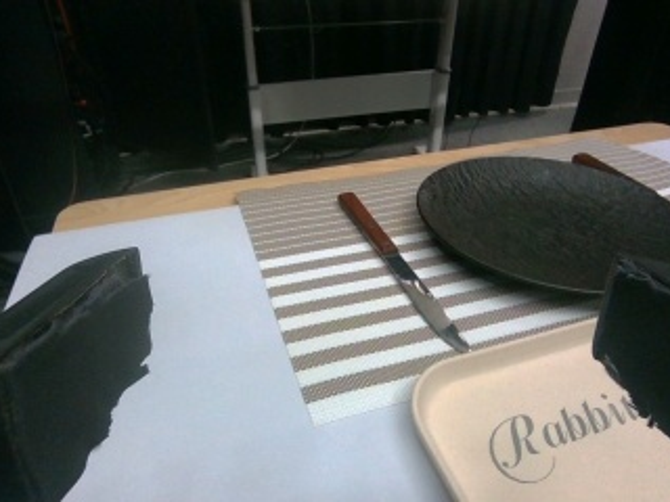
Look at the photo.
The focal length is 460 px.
* **which nearer the beige tray at x=534, y=440 or the knife at x=400, y=266:** the beige tray
* **deeper of the dark round plate at x=555, y=218 and the surface at x=329, y=44:** the surface at x=329, y=44
* **3D dist the beige tray at x=534, y=440 to the dark round plate at x=555, y=218:** 21.8 cm
* **more distant: the surface at x=396, y=302 or the surface at x=342, y=434:** the surface at x=396, y=302
* **depth at the surface at x=543, y=454:** 21.1 cm
